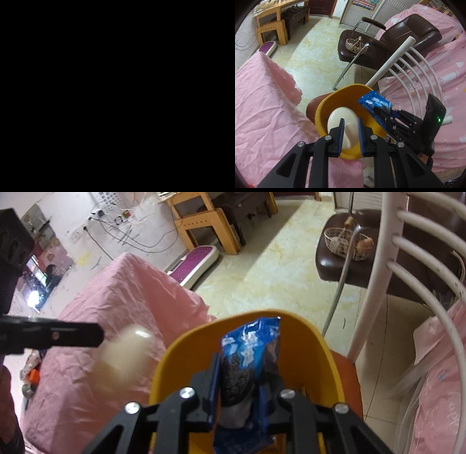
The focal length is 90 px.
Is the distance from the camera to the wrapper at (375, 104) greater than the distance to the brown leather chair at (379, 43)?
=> No.
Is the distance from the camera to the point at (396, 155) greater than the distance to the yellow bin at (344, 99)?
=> No.
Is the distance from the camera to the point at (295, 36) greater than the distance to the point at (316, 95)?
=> Yes.
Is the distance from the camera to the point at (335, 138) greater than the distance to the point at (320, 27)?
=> No.
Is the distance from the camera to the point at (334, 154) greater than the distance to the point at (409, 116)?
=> No.
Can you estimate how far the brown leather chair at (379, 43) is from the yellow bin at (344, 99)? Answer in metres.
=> I get 0.416 m.
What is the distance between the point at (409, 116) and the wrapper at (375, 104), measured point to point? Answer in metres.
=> I'd say 0.101 m.
